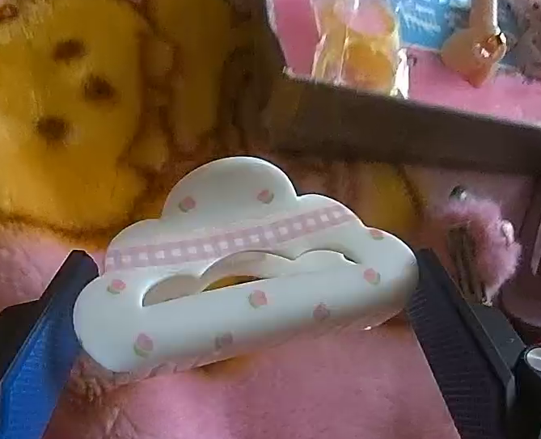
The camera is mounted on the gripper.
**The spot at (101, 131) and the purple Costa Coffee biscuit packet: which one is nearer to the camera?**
Purple Costa Coffee biscuit packet not visible.

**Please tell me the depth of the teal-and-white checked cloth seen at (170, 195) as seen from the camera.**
Not visible.

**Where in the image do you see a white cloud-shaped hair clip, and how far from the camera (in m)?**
(242, 283), 0.106 metres

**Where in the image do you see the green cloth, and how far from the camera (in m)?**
No green cloth in this image.

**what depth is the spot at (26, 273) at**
0.130 metres.

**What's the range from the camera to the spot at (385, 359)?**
0.168 metres.

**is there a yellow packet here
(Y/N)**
Y.

